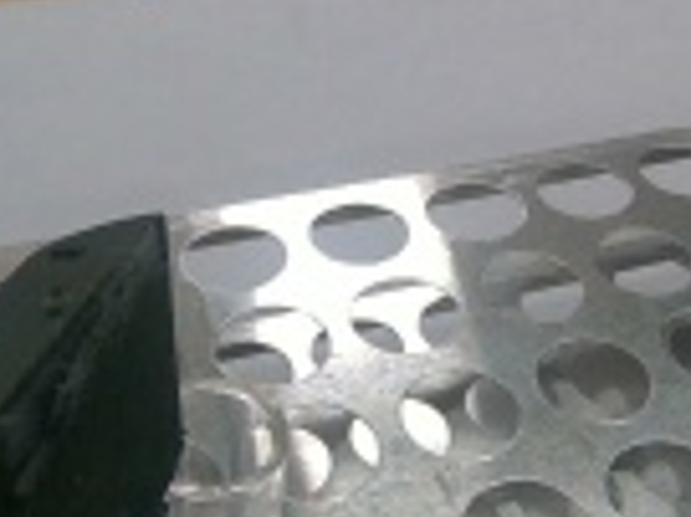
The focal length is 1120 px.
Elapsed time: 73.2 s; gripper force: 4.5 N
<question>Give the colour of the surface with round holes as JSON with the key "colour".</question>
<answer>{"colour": "silver"}</answer>
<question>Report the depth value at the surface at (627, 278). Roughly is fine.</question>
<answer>approximately 0.20 m</answer>
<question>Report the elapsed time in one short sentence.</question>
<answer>The elapsed time is 73.2 s.</answer>
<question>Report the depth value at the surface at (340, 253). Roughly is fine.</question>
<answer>approximately 0.20 m</answer>
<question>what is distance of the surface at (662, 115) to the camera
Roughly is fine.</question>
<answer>approximately 0.37 m</answer>
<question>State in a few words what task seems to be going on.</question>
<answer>placing or removing a tube in a rack</answer>
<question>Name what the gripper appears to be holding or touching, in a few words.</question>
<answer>a clear glass tube</answer>
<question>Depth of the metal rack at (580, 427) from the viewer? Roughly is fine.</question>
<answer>approximately 0.17 m</answer>
